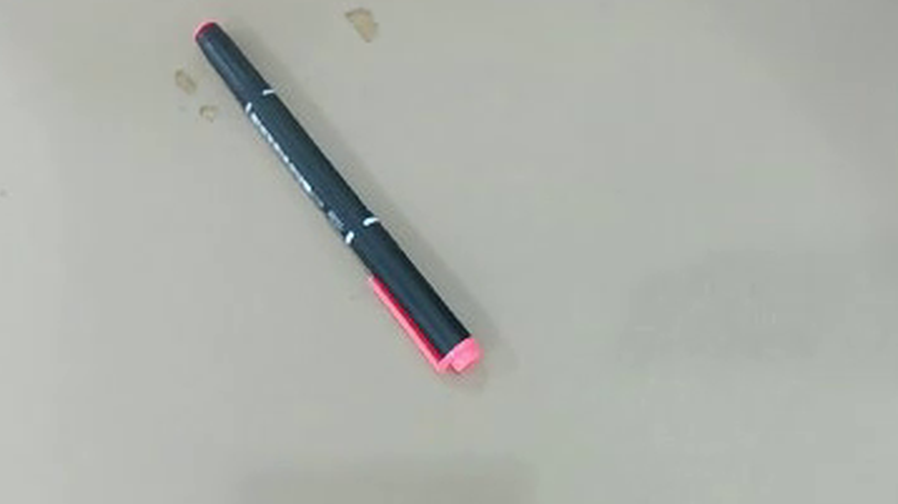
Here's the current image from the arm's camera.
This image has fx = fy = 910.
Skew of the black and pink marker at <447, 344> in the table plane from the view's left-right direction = 52°
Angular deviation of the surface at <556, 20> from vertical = 90°
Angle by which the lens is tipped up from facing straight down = 13°
